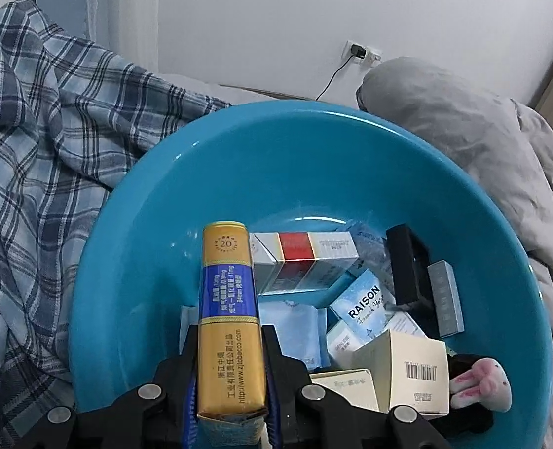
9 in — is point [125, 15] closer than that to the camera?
nope
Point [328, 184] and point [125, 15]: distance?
22.9 in
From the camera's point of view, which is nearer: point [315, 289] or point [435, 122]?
point [315, 289]
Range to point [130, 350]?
4.6 in
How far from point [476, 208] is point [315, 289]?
7.0 in
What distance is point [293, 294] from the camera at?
9.4 in
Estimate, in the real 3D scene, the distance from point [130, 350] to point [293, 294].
5.7 in
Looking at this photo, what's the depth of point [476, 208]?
9.7 in
